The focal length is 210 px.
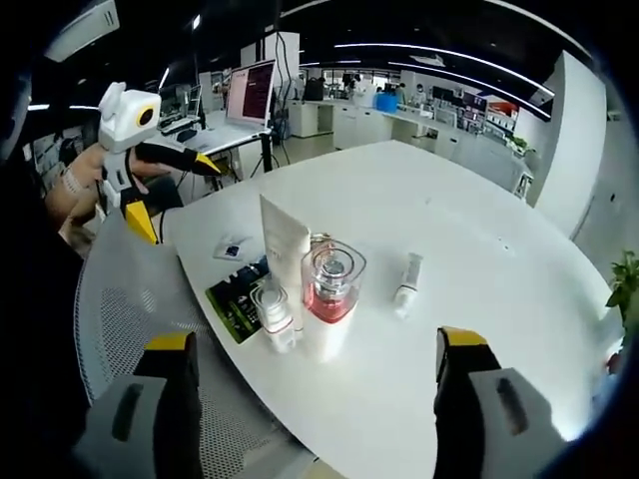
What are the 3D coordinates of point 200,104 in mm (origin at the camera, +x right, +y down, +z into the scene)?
(-796, -906, 1038)

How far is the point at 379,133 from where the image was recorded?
2371 mm

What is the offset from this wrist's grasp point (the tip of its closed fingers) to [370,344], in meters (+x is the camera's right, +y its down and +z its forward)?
(0.058, 0.085, 0.118)

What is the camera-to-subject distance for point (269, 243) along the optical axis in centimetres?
17.5

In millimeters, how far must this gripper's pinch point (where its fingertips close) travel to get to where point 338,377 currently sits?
141

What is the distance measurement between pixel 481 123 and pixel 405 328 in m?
5.022

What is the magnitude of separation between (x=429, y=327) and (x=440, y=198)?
44.4 centimetres

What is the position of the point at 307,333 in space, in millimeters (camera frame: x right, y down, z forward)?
(-11, 97, 198)

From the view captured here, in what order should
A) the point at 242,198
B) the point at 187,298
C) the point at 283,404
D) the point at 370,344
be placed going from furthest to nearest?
the point at 242,198 → the point at 187,298 → the point at 370,344 → the point at 283,404

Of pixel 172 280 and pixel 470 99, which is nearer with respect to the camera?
pixel 172 280

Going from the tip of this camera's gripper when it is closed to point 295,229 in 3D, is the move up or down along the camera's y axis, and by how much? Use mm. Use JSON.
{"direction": "up", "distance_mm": 62}

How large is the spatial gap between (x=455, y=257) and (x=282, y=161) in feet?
8.603

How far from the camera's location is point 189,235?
0.405 m

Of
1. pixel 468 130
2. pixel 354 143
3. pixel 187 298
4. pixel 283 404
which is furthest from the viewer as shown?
pixel 468 130

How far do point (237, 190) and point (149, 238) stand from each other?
43.4cm

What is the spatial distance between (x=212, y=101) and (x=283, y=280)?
4250 mm

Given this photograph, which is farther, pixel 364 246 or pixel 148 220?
pixel 364 246

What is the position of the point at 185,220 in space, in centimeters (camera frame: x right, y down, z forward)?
(-33.1, -4.6, 44.8)

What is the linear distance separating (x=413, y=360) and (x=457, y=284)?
0.572 ft

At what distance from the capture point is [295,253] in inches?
5.90

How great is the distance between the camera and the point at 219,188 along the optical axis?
68.27 inches

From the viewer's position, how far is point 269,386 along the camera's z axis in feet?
0.654

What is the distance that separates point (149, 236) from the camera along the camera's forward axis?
14.9cm

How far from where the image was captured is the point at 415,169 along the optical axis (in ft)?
2.361

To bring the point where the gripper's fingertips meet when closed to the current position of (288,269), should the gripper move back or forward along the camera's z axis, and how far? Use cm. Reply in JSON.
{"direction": "forward", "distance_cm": 3.8}

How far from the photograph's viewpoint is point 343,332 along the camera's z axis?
7.66 inches

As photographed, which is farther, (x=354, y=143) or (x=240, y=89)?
(x=354, y=143)
